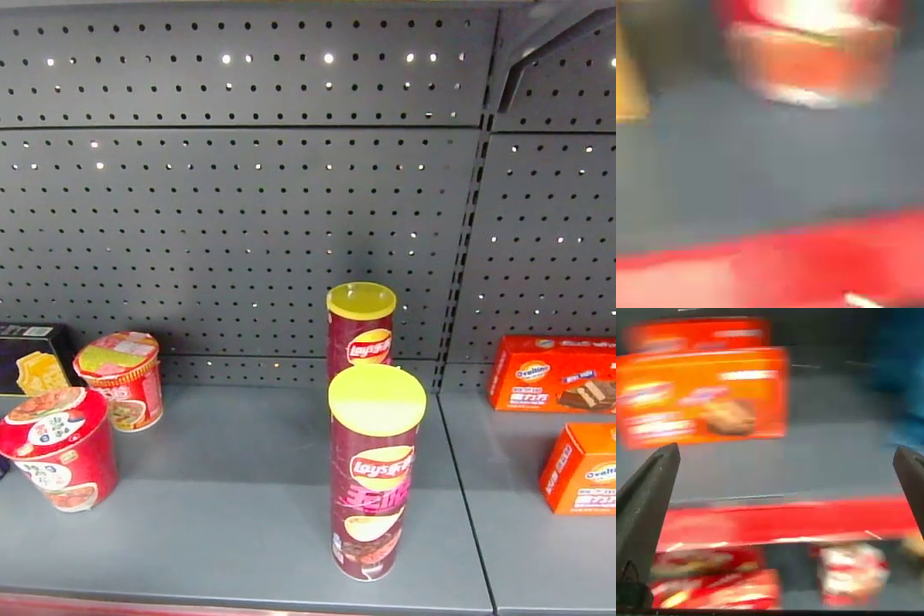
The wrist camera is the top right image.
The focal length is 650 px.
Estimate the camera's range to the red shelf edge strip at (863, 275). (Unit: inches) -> 10.9
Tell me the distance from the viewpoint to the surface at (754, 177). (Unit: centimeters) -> 30.4
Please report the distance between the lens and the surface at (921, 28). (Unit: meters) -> 0.385
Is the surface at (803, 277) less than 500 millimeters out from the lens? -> Yes.
